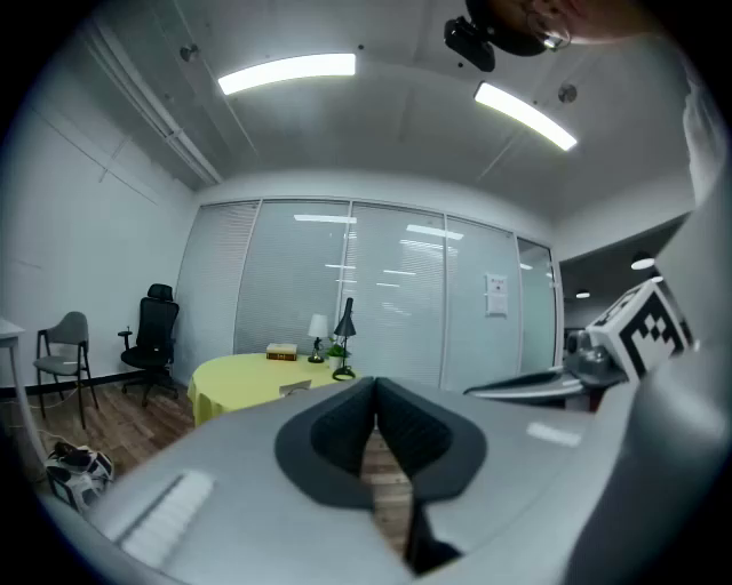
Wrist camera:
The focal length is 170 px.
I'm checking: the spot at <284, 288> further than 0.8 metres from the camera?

Yes

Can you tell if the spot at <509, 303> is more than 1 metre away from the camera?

Yes

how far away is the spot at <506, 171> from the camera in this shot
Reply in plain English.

Looking through the camera, the spot at <506, 171> is about 2.07 metres away.

